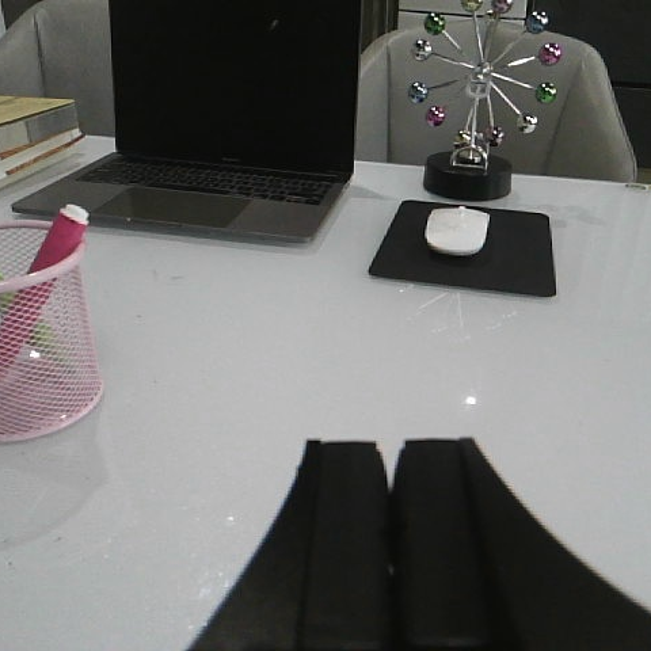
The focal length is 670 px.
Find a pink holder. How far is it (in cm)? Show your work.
Location: (45, 385)
Endpoints: (3, 224), (32, 436)
Span in the image = sqrt((32 - 3)^2 + (436 - 224)^2) = 214 px
Real span ≈ 12.6 cm
Distance = focal length * real span / span in the image = 670 * 12.6 / 214 = 39.4 cm
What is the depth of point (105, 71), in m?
1.181
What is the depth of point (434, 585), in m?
0.082
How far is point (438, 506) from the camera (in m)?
0.097
